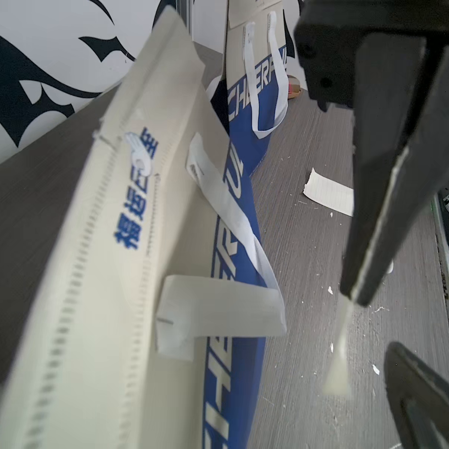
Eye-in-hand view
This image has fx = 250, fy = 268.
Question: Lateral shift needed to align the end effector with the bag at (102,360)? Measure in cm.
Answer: left: 4.3 cm

